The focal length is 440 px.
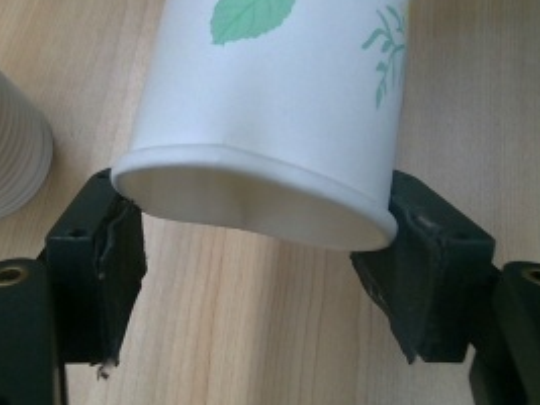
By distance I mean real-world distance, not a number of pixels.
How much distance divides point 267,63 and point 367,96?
0.057 ft

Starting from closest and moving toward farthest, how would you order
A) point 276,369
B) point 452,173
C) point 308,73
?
point 308,73 → point 276,369 → point 452,173

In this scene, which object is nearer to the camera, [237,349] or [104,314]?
[104,314]

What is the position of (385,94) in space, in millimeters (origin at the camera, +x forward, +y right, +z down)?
(77, 19, -18)

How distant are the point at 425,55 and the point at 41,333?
0.243 metres

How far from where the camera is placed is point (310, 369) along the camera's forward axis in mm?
200

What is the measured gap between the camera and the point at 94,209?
83mm

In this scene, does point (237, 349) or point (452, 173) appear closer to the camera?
point (237, 349)

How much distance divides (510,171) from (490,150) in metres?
0.014

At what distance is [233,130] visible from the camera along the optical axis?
6.6 cm

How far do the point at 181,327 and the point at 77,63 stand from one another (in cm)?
15.2

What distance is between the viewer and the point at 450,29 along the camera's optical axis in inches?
9.98

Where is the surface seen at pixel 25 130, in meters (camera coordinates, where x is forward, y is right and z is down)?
(0.187, -0.111, -0.033)

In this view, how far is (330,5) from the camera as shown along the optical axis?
0.071 meters

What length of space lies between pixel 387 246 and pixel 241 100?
0.043 metres

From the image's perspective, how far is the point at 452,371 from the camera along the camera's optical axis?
0.205 metres

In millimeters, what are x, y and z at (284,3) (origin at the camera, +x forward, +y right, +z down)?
(70, 2, -31)

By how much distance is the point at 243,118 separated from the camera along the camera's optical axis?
67 millimetres

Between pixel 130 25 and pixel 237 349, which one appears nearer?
pixel 237 349

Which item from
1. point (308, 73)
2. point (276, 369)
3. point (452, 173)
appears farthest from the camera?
point (452, 173)

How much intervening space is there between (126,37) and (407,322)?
21.7 cm

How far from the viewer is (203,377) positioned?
19.5cm

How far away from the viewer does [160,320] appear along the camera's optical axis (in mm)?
200
